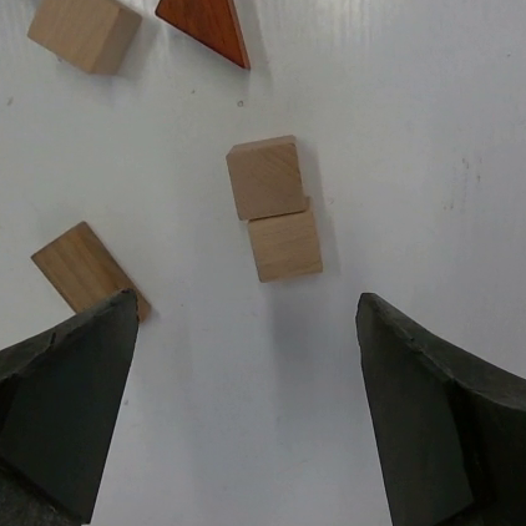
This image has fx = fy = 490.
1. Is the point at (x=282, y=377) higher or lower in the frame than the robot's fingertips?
lower
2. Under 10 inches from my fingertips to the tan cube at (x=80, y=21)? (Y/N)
Y
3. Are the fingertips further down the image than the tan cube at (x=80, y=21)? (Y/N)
Y
